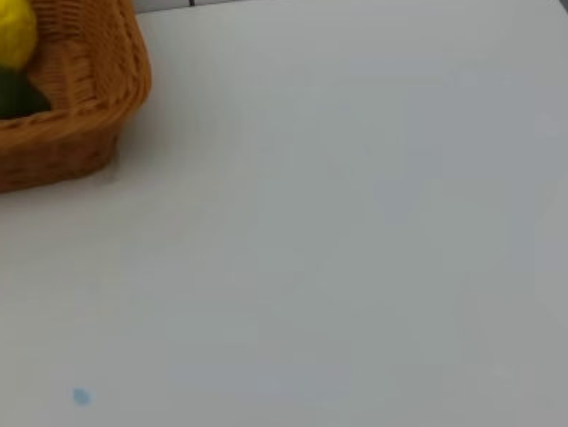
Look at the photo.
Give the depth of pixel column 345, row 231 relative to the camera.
Around 49.3 cm
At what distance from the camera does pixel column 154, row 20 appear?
Around 64.3 cm
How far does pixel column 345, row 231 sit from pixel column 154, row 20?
Around 24.9 cm
